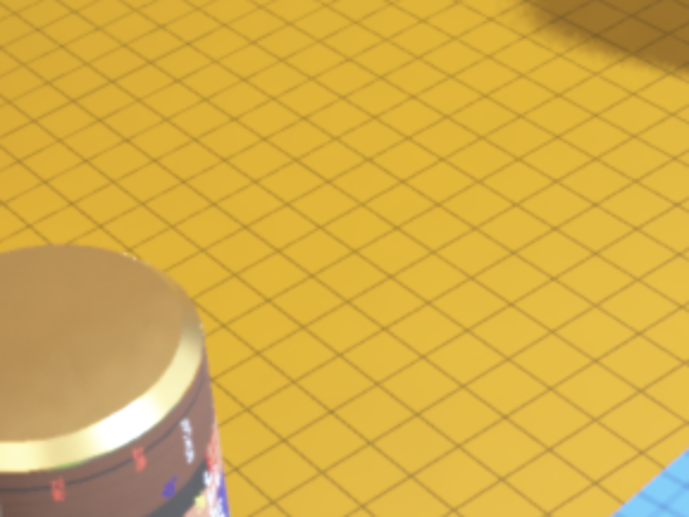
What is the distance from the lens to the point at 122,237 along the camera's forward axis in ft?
1.999

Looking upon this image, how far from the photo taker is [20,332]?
0.406 metres

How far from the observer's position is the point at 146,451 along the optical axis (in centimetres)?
38.9

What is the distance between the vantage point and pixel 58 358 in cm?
39.8

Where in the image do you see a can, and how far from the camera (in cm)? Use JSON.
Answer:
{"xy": [70, 499], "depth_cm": 38.5}

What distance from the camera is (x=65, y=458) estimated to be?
0.379 metres

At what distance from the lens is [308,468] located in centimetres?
52.3

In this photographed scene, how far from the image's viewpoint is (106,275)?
0.419m
